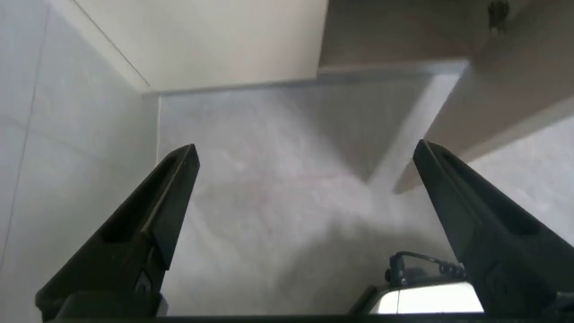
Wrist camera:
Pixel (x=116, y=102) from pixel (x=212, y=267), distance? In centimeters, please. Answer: 42.2 centimeters
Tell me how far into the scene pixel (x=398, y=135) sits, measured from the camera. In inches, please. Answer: 31.0 inches
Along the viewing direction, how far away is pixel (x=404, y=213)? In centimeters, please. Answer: 73.3 centimeters
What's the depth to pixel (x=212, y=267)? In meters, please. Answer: 0.700 meters
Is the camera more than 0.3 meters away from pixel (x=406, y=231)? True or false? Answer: true
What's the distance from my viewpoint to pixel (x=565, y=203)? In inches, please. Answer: 29.6 inches
